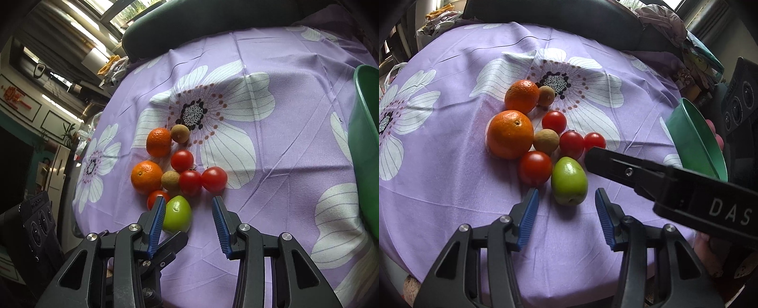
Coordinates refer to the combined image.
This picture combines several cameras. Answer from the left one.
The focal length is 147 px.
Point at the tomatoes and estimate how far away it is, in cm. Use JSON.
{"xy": [213, 179], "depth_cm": 14.7}
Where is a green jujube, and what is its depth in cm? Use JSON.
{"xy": [178, 214], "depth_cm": 14.3}
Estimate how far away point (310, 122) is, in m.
0.111
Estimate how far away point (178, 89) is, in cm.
22.7
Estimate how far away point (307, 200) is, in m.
0.094
